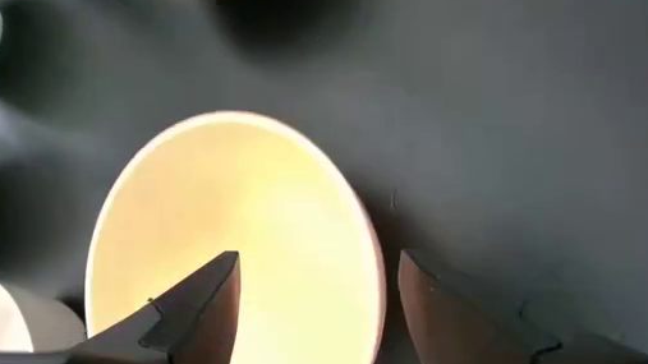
Taken left-right from the claw, the orange-coral bowl located at column 253, row 258 is located 0.025 m to the left.
The fingertips would come level with the orange-coral bowl located at column 253, row 258 after a forward move of 0.111 m.
